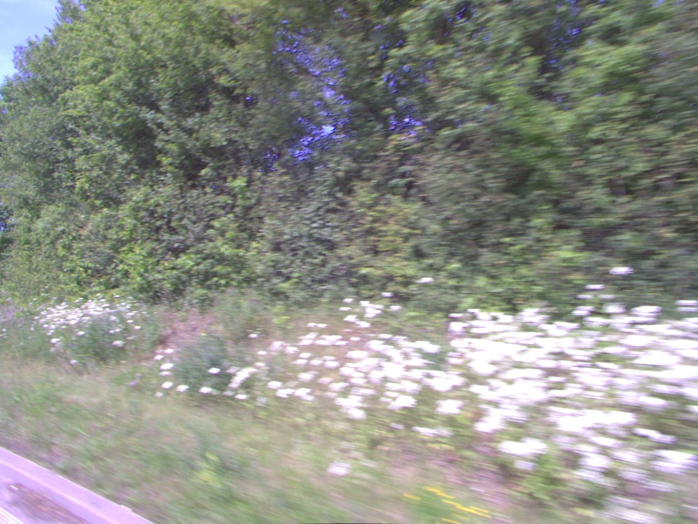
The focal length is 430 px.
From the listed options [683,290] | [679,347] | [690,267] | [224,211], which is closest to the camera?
[679,347]

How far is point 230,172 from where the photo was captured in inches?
376

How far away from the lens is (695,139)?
4.37 meters

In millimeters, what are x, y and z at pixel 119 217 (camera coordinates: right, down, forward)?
(-5778, -1074, 10793)

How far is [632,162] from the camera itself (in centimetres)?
465

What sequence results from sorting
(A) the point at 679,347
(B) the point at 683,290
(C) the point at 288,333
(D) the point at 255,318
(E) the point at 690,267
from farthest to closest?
1. (D) the point at 255,318
2. (C) the point at 288,333
3. (B) the point at 683,290
4. (E) the point at 690,267
5. (A) the point at 679,347

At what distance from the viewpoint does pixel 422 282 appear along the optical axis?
5.92 meters

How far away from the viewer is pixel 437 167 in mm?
5986

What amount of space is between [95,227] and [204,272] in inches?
173

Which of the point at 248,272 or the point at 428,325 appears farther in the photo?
the point at 248,272

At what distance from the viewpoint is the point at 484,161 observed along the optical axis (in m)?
5.68

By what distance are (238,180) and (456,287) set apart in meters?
5.92

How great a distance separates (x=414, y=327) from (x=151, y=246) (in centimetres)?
715

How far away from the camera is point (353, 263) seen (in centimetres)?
682

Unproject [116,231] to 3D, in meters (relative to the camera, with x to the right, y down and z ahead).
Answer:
(-6.16, -0.77, 11.36)

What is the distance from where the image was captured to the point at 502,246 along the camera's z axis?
547cm

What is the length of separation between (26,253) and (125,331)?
1183 cm

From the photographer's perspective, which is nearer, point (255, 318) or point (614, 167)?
point (614, 167)

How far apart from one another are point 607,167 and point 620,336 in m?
2.08

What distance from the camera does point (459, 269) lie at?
5.70 meters

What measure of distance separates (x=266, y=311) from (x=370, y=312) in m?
2.74

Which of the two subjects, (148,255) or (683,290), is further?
(148,255)

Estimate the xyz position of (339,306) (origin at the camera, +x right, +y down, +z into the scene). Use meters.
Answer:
(-0.15, 0.67, 6.76)
